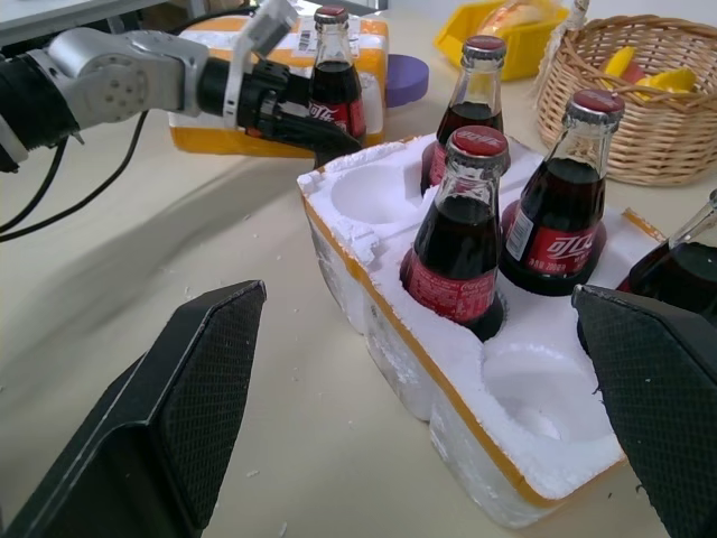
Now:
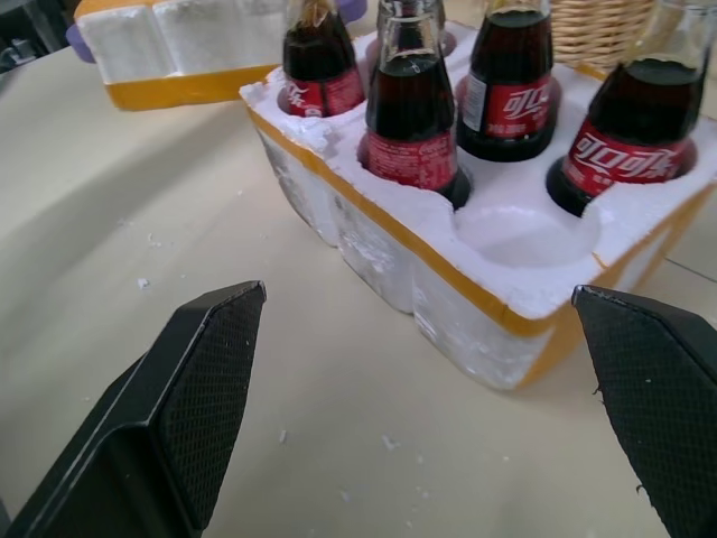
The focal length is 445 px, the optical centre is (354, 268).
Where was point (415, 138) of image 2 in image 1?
[458, 276]
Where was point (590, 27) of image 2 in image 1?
[642, 149]
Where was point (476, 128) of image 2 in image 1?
[517, 257]
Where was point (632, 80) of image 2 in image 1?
[676, 265]
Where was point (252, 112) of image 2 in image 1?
[306, 202]
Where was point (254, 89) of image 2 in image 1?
[312, 179]
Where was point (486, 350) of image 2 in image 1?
[496, 496]
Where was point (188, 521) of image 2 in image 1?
on the gripper
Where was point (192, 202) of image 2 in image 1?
[231, 259]
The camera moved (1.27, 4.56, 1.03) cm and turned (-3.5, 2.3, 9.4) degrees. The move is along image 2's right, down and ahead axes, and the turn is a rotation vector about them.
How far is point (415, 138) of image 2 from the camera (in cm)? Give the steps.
In image 1: (458, 276)
Lens distortion: small
Without the rotation = (458, 276) rotated by (3.5, -2.3, -9.4) degrees = (437, 233)
Disparity in y = 233 − 138 = 95 px
Pixels from centre = 233 − 268 = -35 px
Depth = (focal length × move down − pixels from centre × move ahead) ÷ disparity = (445 × 4.56 − (-35) × 1.03) ÷ 95 = (2029.2 − (-36.05)) ÷ 95 = 2065.25 ÷ 95 = 21.7 cm
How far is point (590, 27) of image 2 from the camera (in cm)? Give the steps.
In image 1: (642, 149)
Lens distortion: small
Without the rotation = (642, 149) rotated by (3.5, -2.3, -9.4) degrees = (598, 78)
Disparity in y = 78 − 27 = 51 px
Pixels from centre = 78 − 268 = -190 px
Depth = (focal length × move down − pixels from centre × move ahead) ÷ disparity = (445 × 4.56 − (-190) × 1.03) ÷ 51 = (2029.2 − (-195.7)) ÷ 51 = 2224.9 ÷ 51 = 43.6 cm
